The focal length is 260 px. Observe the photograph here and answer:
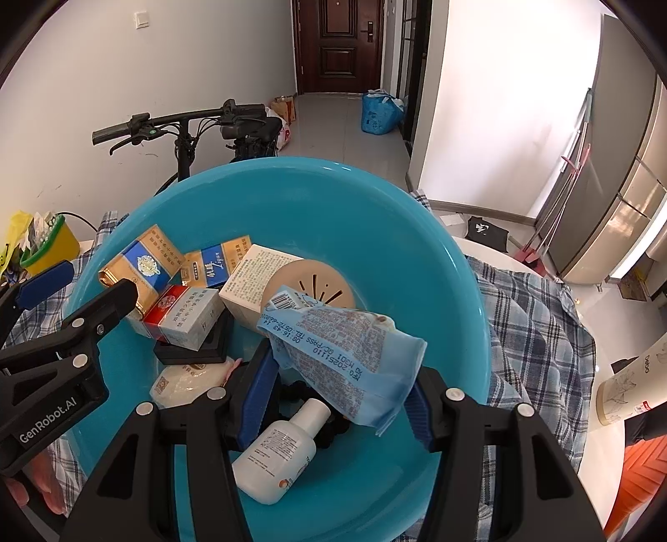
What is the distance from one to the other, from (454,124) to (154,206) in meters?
1.337

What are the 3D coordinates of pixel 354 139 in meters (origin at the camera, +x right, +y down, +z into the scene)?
(0.199, -1.246, 2.061)

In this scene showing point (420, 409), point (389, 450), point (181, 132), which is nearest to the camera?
point (420, 409)

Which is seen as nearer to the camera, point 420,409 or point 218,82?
point 420,409

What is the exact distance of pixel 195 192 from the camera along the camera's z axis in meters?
0.238

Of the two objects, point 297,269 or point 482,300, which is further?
point 297,269

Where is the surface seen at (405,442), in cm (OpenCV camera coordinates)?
(4.3, 9.7, 12.5)

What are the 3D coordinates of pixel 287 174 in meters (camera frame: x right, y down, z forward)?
(-0.046, -0.107, 0.247)

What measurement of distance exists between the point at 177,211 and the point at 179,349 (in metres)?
0.147

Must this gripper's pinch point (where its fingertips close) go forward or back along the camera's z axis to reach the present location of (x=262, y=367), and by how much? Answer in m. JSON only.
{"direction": "back", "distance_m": 0.037}

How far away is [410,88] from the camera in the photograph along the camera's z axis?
5.496ft

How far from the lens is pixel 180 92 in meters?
0.884

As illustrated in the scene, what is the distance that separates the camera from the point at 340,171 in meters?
0.233

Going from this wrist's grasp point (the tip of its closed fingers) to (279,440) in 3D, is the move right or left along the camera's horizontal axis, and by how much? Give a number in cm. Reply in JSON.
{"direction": "left", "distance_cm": 3.5}

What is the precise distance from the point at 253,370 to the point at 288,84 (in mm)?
3675

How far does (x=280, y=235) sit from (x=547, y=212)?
1.832 meters

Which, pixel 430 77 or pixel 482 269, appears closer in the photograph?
pixel 482 269

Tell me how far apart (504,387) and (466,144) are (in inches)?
53.46

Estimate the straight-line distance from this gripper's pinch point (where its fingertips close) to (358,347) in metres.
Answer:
0.039

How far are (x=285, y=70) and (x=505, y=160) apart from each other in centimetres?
282.2

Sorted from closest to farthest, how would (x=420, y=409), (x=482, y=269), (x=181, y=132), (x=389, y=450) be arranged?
1. (x=420, y=409)
2. (x=389, y=450)
3. (x=482, y=269)
4. (x=181, y=132)

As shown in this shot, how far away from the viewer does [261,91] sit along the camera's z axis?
6.236 ft

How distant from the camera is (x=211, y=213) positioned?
25.5cm

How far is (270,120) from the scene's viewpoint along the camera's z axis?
3.725ft

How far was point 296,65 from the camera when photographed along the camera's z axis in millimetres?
2701

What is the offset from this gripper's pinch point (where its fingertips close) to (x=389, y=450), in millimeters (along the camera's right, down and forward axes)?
(34, 70, 1)

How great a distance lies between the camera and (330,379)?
3.57 inches
